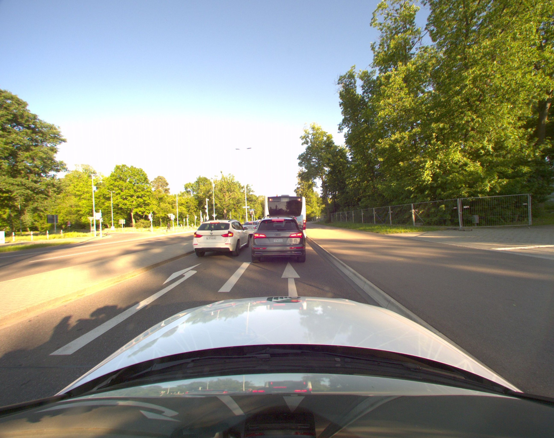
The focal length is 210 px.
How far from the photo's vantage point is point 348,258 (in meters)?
6.77

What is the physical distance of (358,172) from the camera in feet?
94.6

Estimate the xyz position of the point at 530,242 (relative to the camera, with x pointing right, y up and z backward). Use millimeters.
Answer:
(9118, -884, -7560)

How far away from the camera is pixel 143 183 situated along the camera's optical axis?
6890 cm

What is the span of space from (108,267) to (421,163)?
876 inches

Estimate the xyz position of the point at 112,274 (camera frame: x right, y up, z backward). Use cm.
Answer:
(-452, -150, -558)

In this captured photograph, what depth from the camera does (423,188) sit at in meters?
17.1

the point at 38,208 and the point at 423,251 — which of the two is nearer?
the point at 423,251

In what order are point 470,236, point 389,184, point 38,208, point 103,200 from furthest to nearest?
point 103,200 > point 38,208 > point 389,184 > point 470,236

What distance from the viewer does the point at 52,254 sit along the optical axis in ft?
34.4

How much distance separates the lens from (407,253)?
7.02 metres

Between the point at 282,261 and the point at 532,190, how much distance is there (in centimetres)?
1636

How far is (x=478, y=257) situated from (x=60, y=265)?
13.6m

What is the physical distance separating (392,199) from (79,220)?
92.7 metres

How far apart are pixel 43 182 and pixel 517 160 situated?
163ft

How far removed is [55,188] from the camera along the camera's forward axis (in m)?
27.7

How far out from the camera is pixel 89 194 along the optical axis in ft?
227

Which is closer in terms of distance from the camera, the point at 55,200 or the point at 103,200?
the point at 55,200

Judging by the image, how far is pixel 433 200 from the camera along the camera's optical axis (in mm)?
16481

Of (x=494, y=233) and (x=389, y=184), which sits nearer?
(x=494, y=233)

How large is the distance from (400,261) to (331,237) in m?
7.39

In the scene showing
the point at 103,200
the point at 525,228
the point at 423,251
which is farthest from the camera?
the point at 103,200

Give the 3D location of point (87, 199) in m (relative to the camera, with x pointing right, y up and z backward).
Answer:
(-65.22, 5.93, -69.86)
